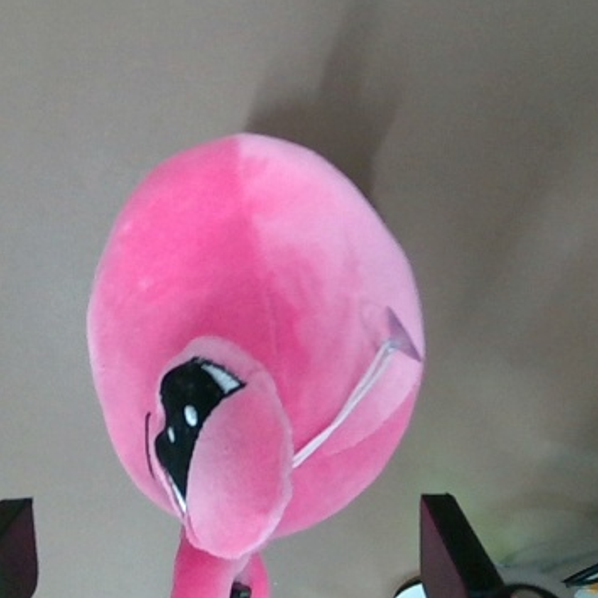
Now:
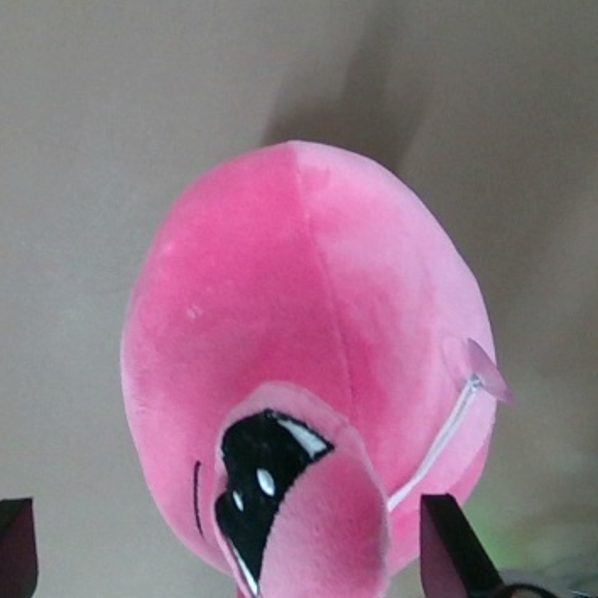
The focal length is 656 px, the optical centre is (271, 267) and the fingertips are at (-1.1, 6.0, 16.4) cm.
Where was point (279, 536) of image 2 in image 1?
[198, 457]
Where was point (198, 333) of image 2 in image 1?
[149, 301]
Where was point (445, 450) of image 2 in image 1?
[361, 401]
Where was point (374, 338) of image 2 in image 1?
[298, 303]
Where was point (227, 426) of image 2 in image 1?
[164, 374]
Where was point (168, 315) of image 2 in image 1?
[125, 285]
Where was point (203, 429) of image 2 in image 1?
[151, 383]
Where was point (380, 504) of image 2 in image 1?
[282, 430]
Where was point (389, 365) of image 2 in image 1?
[310, 327]
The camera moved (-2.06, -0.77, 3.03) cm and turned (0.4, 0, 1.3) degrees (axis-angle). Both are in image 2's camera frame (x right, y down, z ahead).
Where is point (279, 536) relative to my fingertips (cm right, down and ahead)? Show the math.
Match in image 1: (198, 457)
Lens distortion: small
Without the rotation = (198, 457) rotated by (-0.4, 0, -1.3) degrees = (202, 464)
Disparity in x = 202 - 279 = -77 px
Pixels from centre = 202 - 271 = -69 px
Depth = (focal length × move right - pixels from centre × move ahead) / disparity = (656 × (-2.06) - (-69) × 3.03) / (-77) = (-1351.36 - (-209.07)) / (-77) = -1142.29 / (-77) = 14.8 cm
Right of the camera = (x - centre x) × depth / focal length = (279 - 271) × 14.8 / 656 = 0.2 cm
Down from the camera = (y - centre y) × depth / focal length = (536 - 267) × 14.8 / 656 = 6.1 cm
From the fingertips = (right, down, depth) - fingertips = (0.2, 6.1, 14.8) - (-1.1, 6.0, 16.4) = (1.3, 0.1, -1.6) cm
Between the fingers? yes
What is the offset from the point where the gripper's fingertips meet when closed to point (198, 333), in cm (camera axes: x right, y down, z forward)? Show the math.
Match in image 1: (149, 301)
Lens distortion: small
Without the rotation = (149, 301) rotated by (-0.4, 0, -1.3) degrees = (150, 308)
Disparity in x = 150 - 198 = -48 px
Pixels from centre = 150 - 271 = -121 px
Depth = (focal length × move right - pixels from centre × move ahead) / disparity = (656 × (-2.06) - (-121) × 3.03) / (-48) = (-1351.36 - (-366.63)) / (-48) = -984.73 / (-48) = 20.5 cm
Right of the camera = (x - centre x) × depth / focal length = (198 - 271) × 20.5 / 656 = -2.3 cm
Down from the camera = (y - centre y) × depth / focal length = (333 - 267) × 20.5 / 656 = 2.1 cm
From the fingertips = (right, down, depth) - fingertips = (-2.3, 2.1, 20.5) - (-1.1, 6.0, 16.4) = (-1.2, -3.9, 4.1) cm
Between the fingers? no
